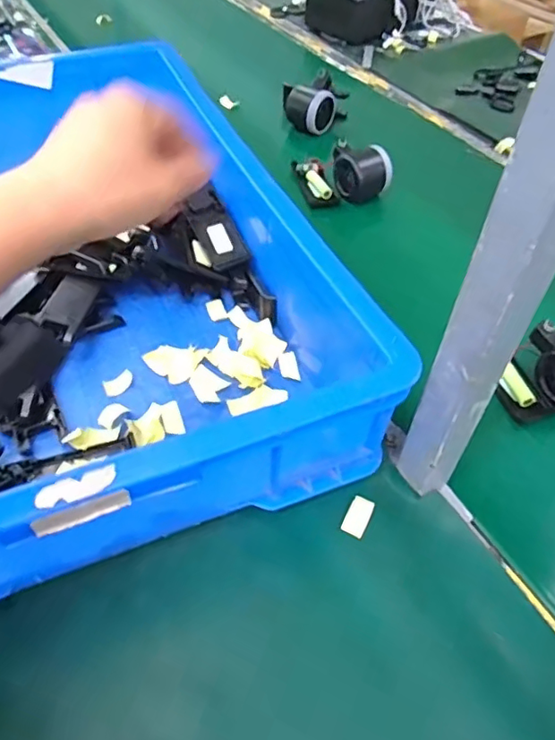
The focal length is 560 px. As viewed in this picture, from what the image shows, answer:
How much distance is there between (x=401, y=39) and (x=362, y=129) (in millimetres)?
364

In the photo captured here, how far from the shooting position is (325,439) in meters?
0.39

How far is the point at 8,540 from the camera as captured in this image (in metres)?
0.29

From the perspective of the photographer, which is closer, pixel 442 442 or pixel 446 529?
pixel 442 442

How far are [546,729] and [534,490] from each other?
536 mm

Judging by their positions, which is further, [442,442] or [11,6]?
[11,6]

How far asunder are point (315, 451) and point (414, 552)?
0.345 feet

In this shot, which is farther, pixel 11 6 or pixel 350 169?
pixel 11 6

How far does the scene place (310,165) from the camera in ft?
2.46

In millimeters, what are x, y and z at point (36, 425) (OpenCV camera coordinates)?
(-192, 44, 446)

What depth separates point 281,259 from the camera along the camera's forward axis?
0.53 m

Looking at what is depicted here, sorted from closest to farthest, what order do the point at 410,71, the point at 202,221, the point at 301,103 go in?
the point at 202,221, the point at 301,103, the point at 410,71

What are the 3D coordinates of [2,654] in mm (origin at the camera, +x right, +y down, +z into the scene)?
(-170, 175, 346)

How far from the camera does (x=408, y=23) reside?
3.567 ft

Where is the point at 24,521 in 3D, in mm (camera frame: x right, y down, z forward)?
(-128, 77, 284)

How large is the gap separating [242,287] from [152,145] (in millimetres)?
254

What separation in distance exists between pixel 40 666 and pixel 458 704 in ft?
0.88

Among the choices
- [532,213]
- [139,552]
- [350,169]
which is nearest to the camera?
[532,213]

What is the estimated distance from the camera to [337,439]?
1.307ft

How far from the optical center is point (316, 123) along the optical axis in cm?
81.5

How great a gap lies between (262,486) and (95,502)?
0.449ft

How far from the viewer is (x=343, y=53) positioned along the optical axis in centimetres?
103.4

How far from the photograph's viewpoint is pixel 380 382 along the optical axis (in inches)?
13.58
